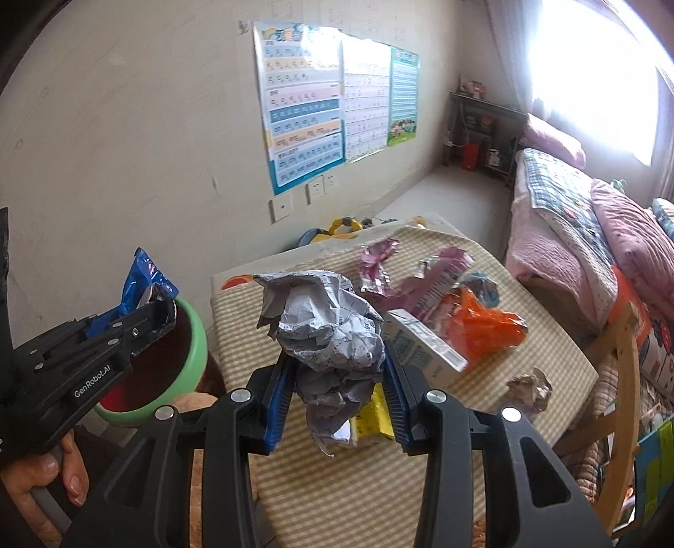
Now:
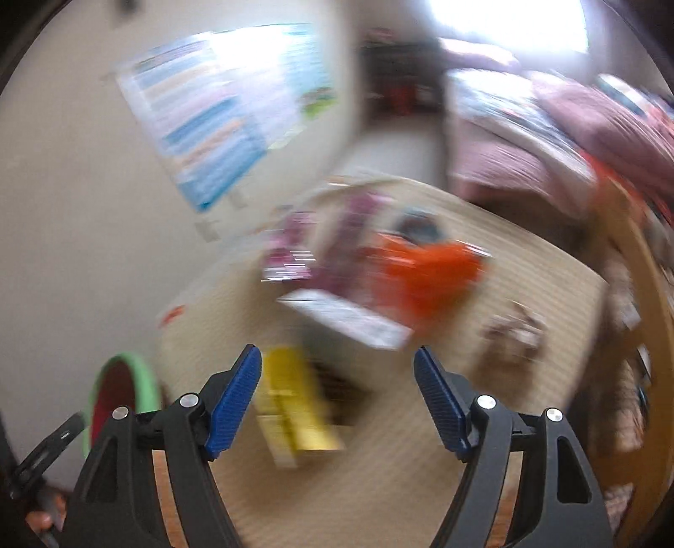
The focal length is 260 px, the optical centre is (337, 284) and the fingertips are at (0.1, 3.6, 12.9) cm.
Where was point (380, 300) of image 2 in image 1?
[446, 336]
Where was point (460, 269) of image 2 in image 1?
[508, 332]
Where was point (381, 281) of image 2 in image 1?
[451, 321]
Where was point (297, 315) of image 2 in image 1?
[395, 327]
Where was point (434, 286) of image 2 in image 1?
[488, 338]
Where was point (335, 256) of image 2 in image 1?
[424, 291]
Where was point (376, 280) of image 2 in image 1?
[448, 319]
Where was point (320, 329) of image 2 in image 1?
[415, 344]
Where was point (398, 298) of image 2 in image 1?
[459, 338]
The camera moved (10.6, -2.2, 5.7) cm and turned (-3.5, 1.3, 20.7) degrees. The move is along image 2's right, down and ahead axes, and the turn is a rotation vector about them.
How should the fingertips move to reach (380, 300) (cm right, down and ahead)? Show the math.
In image 1: (446, 336)
Lens distortion: too large to triangulate
Depth ≈ 27.0 cm
Right of the camera = (x − centre x) × depth / focal length = (380 − 337) × 27.0 / 260 = 4.5 cm
Down from the camera = (y − centre y) × depth / focal length = (300 − 284) × 27.0 / 260 = 1.7 cm
Offset = (right, down, depth) − fingertips = (4.5, 1.7, 27.0) − (0.1, 3.6, 12.9) = (4.4, -1.9, 14.1) cm
Between the fingers? no
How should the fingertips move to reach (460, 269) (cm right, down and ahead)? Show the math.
In image 1: (508, 332)
Lens distortion: too large to triangulate
Depth ≈ 24.1 cm
Right of the camera ≈ 12.4 cm
Down from the camera ≈ -1.5 cm
Offset = (right, down, depth) − fingertips = (12.4, -1.5, 24.1) − (0.1, 3.6, 12.9) = (12.3, -5.1, 11.2) cm
Between the fingers? no
